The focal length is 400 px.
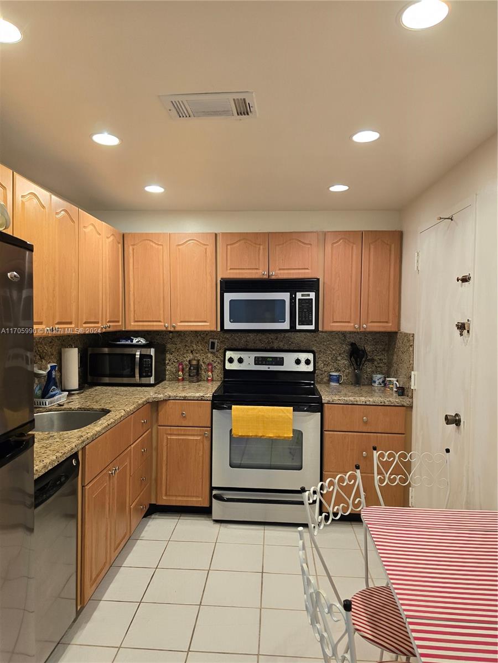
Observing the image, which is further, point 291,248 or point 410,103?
point 291,248

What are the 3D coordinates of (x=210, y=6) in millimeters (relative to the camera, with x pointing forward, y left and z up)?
(1082, 104, 879)

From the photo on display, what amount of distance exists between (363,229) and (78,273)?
2.22 meters

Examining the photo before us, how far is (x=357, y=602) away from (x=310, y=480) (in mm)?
1478

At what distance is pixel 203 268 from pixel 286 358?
998mm

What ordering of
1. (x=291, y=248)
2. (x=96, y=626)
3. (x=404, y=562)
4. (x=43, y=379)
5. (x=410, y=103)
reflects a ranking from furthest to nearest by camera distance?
(x=291, y=248) → (x=43, y=379) → (x=96, y=626) → (x=410, y=103) → (x=404, y=562)

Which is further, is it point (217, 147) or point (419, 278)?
point (419, 278)

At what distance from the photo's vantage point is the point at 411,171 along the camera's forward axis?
7.70ft

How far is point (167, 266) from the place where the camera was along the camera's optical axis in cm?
328

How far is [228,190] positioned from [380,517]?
7.23 ft

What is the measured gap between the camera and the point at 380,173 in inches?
94.3

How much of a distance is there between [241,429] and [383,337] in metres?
1.50

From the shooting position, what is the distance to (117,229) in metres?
3.31

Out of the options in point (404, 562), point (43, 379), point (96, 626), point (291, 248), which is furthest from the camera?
point (291, 248)

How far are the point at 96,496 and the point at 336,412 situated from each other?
168 centimetres

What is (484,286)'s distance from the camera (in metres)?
1.84

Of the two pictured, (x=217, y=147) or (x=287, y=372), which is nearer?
(x=217, y=147)

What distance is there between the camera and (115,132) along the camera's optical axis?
1.87 m

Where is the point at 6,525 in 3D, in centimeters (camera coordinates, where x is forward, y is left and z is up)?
(118, 71, -57)

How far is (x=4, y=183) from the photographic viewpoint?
5.70 feet

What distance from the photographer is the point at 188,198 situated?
9.77 ft

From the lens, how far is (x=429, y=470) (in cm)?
250

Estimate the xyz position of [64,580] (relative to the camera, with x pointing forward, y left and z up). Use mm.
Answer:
(1699, 782, -1059)
